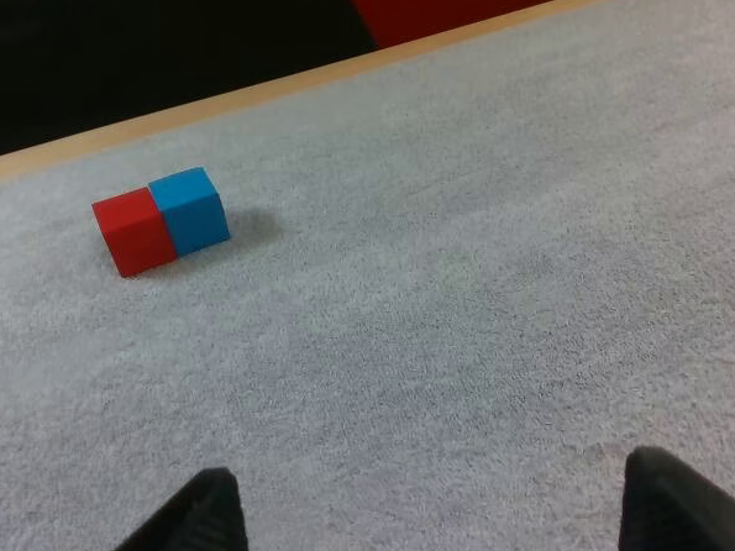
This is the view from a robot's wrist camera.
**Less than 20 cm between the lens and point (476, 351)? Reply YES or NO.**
NO

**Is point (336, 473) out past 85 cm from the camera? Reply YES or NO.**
NO

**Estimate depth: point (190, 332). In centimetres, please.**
45.3 cm

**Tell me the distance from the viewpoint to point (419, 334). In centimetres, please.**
42.9 cm

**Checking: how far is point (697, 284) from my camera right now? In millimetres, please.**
433 mm

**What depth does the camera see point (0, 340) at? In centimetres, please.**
46.7 cm

